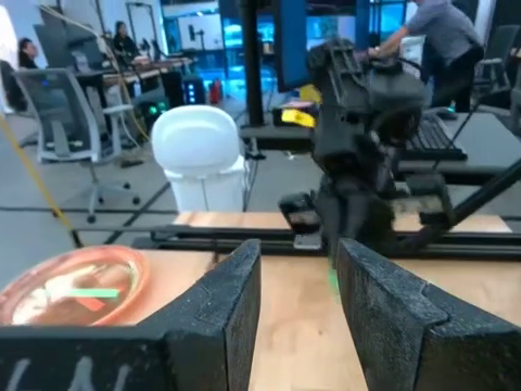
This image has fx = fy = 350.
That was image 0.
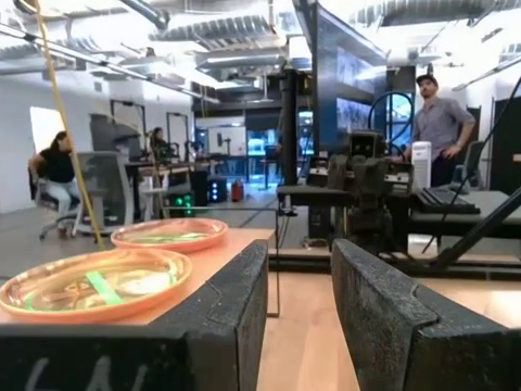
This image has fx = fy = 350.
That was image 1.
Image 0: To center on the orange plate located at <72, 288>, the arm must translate left.
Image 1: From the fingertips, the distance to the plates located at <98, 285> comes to 30 cm.
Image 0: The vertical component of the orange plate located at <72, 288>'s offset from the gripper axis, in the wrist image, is 17 cm down.
